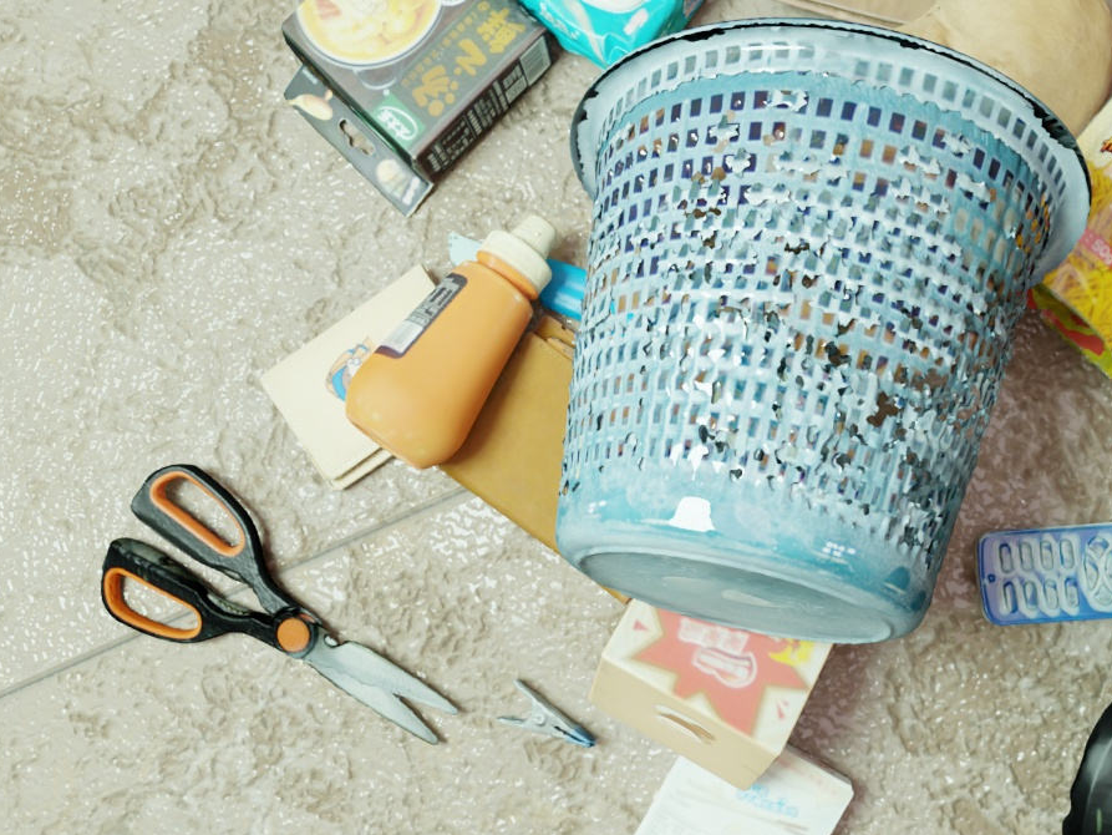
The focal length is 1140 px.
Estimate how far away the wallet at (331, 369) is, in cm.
64.6
